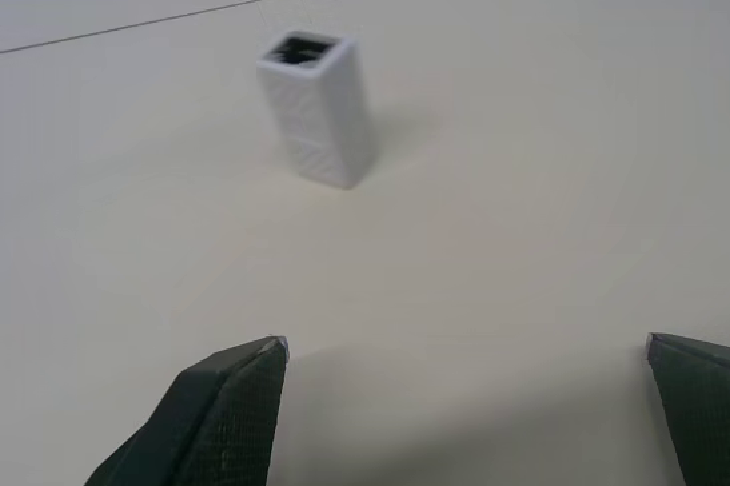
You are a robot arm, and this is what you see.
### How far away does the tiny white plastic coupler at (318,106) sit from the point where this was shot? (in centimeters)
I'd estimate 11.5 cm.

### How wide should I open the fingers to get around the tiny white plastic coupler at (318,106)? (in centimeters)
That'd be about 2.2 cm.

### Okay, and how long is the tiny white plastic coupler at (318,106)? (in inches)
I'd guess 1.4 in.

